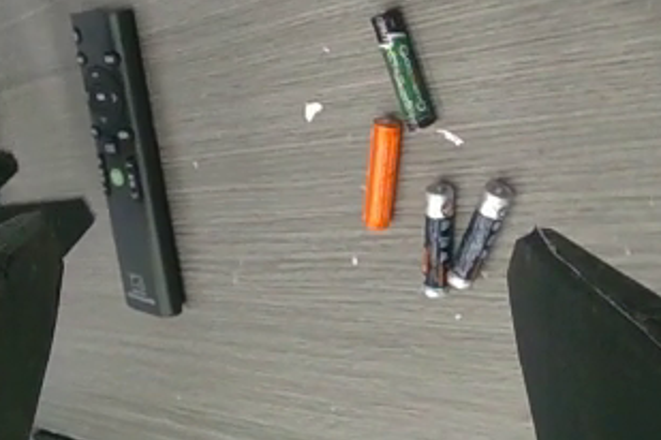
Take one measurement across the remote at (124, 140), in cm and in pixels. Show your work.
Real span ≈ 15.3 cm
Edge pixels: (101, 10), (156, 315)
Span in the image = sqrt((156 - 101)^2 + (315 - 10)^2) = 310 px
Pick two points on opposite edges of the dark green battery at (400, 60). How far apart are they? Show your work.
Real span ≈ 4.3 cm
Edge pixels: (385, 11), (422, 127)
Span in the image = sqrt((422 - 385)^2 + (127 - 11)^2) = 122 px
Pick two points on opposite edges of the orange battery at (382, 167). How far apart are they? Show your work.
Real span ≈ 4.3 cm
Edge pixels: (377, 230), (387, 119)
Span in the image = sqrt((387 - 377)^2 + (230 - 119)^2) = 111 px
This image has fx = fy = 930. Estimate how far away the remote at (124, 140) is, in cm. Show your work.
Distance from the camera = focal length * real span / span in the image = 930 * 15.3 / 310 = 45.9 cm
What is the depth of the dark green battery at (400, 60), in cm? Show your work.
Distance from the camera = focal length * real span / span in the image = 930 * 4.3 / 122 = 32.8 cm
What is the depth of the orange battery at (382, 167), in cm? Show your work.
Distance from the camera = focal length * real span / span in the image = 930 * 4.3 / 111 = 36.0 cm
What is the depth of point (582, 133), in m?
0.290
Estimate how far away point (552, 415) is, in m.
0.120
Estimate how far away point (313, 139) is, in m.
0.371
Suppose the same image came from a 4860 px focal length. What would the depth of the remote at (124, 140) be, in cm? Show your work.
Distance from the camera = focal length * real span / span in the image = 4860 * 15.3 / 310 = 239.9 cm
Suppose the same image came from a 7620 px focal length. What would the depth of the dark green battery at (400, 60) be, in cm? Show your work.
Distance from the camera = focal length * real span / span in the image = 7620 * 4.3 / 122 = 268.6 cm
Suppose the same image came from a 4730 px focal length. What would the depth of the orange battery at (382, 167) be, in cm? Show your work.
Distance from the camera = focal length * real span / span in the image = 4730 * 4.3 / 111 = 183.2 cm
